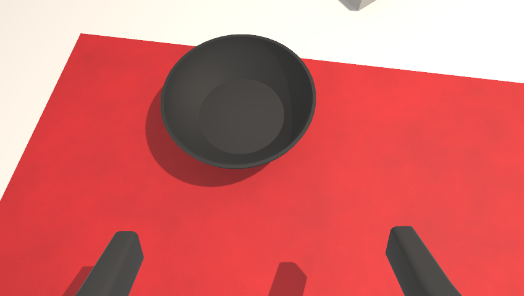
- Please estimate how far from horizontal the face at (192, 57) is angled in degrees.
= 73
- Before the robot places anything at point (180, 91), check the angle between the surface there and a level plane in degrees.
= 56
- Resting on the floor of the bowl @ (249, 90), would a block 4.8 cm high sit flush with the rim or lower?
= No.
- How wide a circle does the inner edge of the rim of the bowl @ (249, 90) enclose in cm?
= 9.9
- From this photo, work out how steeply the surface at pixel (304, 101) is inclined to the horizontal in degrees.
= 59
